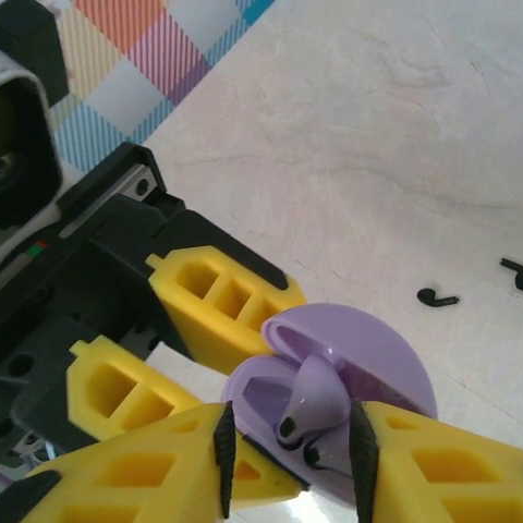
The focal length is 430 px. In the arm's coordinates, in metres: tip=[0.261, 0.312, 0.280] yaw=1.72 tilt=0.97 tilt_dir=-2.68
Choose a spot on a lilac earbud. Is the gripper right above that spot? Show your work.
Lilac earbud: at (319, 402)
Where the gripper would land: (301, 426)
Gap right in the picture ≈ 0.005 m
Gap up in the picture ≈ 0.005 m
Picture right, in the arm's axes = (cos(yaw), sin(yaw)) = (cos(1.72), sin(1.72)) = (-0.149, 0.989)
Picture up, in the arm's axes = (-sin(yaw), cos(yaw)) = (-0.989, -0.149)
Move = gap right * picture right + gap up * picture up = 0.005 * (-0.149, 0.989) + 0.005 * (-0.989, -0.149) = (-0.006, 0.004) m
Target = tip + move = (0.261, 0.312) + (-0.006, 0.004) = (0.255, 0.316) m
Length of the move = sqrt((-0.006)^2 + 0.004^2) = 0.007 m
Lined up (within 0.02 m)? 0.007 < 0.02, so yes
